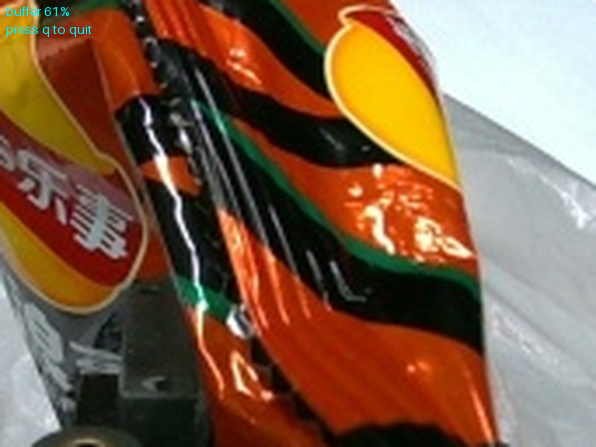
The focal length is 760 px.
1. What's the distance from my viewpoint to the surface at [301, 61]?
85 millimeters.
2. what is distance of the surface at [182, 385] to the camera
75 millimeters.
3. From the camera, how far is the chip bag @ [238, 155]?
80 millimeters.
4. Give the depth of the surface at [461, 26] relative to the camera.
474 millimeters.
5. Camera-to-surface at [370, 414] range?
71 millimeters.
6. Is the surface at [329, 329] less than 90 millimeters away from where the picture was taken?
Yes.
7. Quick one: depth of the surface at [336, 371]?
72 millimeters.
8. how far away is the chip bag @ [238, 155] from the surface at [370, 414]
29 millimeters.
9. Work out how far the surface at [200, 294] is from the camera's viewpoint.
77 millimeters.
